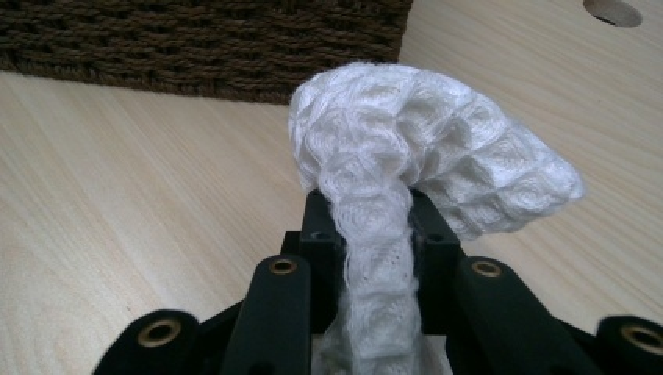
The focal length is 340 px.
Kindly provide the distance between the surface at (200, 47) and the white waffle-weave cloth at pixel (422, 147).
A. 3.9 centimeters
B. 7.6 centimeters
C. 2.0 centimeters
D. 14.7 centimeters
D
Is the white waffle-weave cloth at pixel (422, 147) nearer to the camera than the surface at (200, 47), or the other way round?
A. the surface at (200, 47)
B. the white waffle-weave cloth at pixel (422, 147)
B
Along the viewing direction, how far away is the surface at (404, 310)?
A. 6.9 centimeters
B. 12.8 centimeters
A
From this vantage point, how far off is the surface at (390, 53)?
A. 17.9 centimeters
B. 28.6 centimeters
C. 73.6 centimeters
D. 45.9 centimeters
A
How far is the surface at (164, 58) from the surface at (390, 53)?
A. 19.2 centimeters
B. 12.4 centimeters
B
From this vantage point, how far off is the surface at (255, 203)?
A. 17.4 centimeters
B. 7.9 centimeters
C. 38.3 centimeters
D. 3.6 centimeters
A
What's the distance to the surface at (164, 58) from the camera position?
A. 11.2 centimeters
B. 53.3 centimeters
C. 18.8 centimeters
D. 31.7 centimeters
C
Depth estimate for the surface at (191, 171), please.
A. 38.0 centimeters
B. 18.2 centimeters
B
